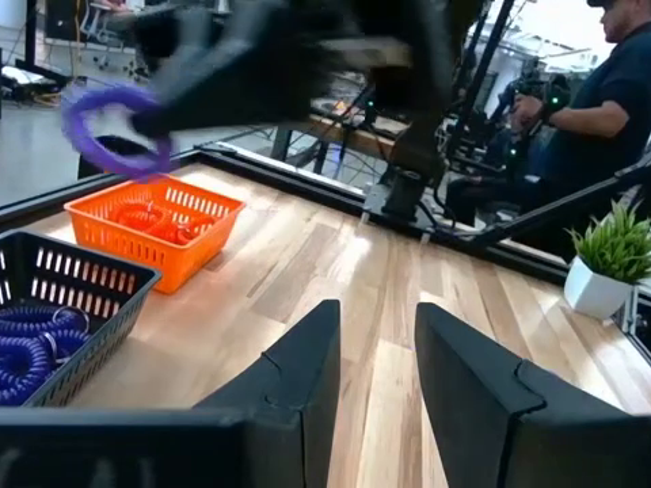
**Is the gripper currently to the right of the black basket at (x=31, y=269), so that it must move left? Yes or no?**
Yes

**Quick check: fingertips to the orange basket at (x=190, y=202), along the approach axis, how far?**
39.7 centimetres

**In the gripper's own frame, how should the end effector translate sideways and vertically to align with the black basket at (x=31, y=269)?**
Left by 25.0 centimetres / down by 7.2 centimetres

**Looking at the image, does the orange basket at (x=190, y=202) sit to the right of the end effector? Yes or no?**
No

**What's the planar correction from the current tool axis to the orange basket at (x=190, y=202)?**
Left by 19.2 centimetres / down by 6.8 centimetres

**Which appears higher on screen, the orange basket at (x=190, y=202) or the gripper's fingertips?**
The orange basket at (x=190, y=202)

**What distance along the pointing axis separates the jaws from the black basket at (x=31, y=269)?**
20.8 centimetres

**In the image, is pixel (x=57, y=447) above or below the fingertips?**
Below

